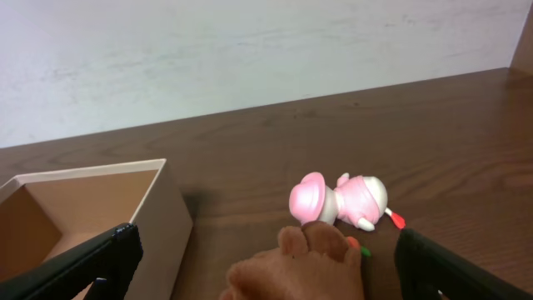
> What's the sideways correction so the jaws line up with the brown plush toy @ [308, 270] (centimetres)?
right: 3.0 cm
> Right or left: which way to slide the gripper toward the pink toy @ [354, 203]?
right
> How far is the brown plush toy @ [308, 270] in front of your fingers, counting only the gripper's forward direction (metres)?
around 0.061 m
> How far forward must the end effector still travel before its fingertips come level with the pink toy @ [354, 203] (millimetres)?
around 167 mm
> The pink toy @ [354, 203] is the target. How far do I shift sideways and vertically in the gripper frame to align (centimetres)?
right: 9.6 cm, then down: 10.2 cm
